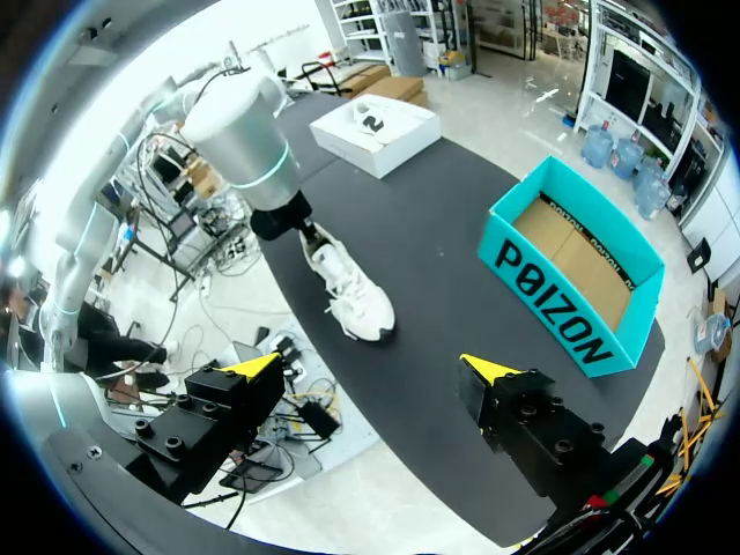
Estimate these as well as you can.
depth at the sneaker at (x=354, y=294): 45.8cm.
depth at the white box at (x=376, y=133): 76.2cm.
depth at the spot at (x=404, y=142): 65.3cm.
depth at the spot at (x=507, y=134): 179.3cm.
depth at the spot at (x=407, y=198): 63.5cm.
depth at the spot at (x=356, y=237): 61.6cm.
